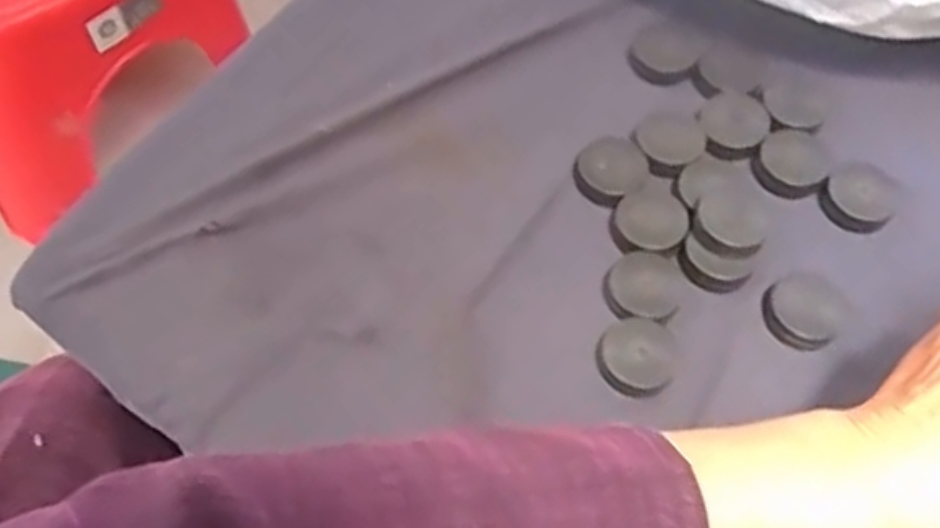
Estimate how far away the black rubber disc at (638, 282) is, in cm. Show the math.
Endpoints: (603, 288), (682, 288)
True span ≈ 3.6 cm
Span in the image = 682 − 603 = 79 px
Focal length ≈ 1020 px
Distance from the camera = focal length × true span / span in the image = 1020 × 3.6 / 79 = 46.5 cm
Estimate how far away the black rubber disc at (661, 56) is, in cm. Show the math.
Endpoints: (627, 51), (703, 51)
True span ≈ 3.9 cm
Span in the image = 703 − 627 = 76 px
Distance from the camera = focal length × true span / span in the image = 1020 × 3.9 / 76 = 52.3 cm
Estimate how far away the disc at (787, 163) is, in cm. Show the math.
Endpoints: (751, 163), (832, 163)
True span ≈ 3.9 cm
Span in the image = 832 − 751 = 81 px
Distance from the camera = focal length × true span / span in the image = 1020 × 3.9 / 81 = 49.1 cm
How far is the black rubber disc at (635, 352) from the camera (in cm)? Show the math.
Endpoints: (595, 356), (676, 356)
True span ≈ 3.5 cm
Span in the image = 676 − 595 = 81 px
Distance from the camera = focal length × true span / span in the image = 1020 × 3.5 / 81 = 44.1 cm
